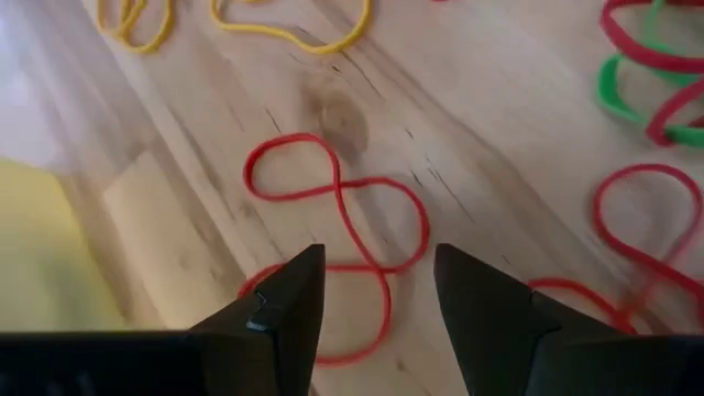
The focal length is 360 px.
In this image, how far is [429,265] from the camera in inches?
4.51

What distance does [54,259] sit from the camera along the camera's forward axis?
0.145m

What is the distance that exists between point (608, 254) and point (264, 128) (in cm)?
12.3

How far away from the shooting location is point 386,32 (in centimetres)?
12.9

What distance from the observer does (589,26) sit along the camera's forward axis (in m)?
0.107

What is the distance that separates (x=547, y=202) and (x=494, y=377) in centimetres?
5.7

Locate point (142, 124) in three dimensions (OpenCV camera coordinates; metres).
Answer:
(-0.098, -0.035, 0.164)

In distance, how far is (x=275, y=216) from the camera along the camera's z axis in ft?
0.443

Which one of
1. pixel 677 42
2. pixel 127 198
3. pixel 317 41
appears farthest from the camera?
pixel 127 198

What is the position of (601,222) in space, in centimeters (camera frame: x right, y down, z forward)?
(7.0, 0.6, 10.0)

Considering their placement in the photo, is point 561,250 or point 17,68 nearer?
point 561,250

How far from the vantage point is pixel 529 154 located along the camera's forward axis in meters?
0.109

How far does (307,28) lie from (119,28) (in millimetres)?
107

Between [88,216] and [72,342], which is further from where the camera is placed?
[88,216]

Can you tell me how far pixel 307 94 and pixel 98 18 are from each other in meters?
0.134

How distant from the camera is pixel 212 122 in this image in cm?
15.0

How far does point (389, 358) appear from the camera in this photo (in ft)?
0.378

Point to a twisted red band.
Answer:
[340, 191]
